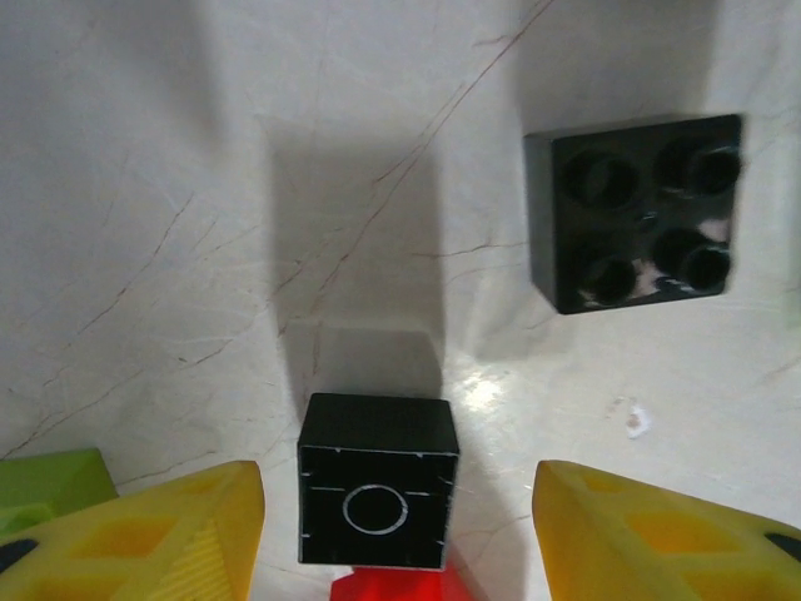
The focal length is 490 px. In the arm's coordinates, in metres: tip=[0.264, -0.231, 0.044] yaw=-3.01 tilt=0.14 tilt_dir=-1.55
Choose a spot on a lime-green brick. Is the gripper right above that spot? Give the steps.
Lime-green brick: pixel (45, 487)
Going straight down, the gripper lands at: (396, 473)
Error right in the image ≈ -0.080 m
Error up in the image ≈ -0.011 m
Image right, in the arm's axes = (cos(yaw), sin(yaw)) = (cos(-3.01), sin(-3.01)) = (-0.991, -0.131)
Image up, in the arm's axes = (-sin(yaw), cos(yaw)) = (0.131, -0.991)
Move = error right × image right + error up × image up = -0.080 × (-0.991, -0.131) + (-0.011) × (0.131, -0.991) = (0.078, 0.021) m
New position = tip + move = (0.264, -0.231) + (0.078, 0.021) = (0.342, -0.210) m
Distance to move = √(0.078² + 0.021²) = 0.081 m
Lined up (within 0.02 m)? 0.081 ≥ 0.02, so no
